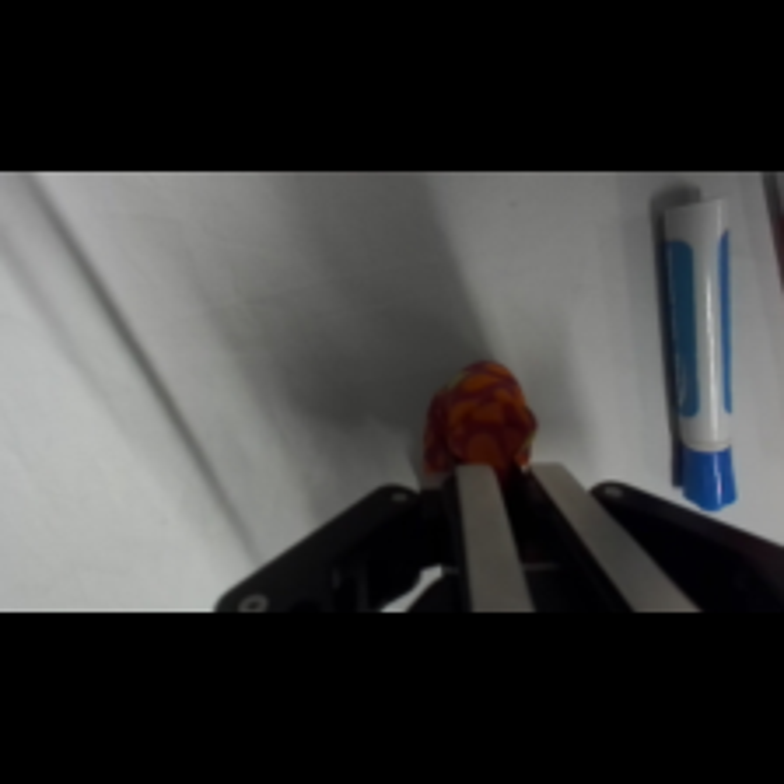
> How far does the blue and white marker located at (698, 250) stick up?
It's 1.6 cm tall.
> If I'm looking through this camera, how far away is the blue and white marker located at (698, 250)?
The camera is 14.4 cm from the blue and white marker located at (698, 250).
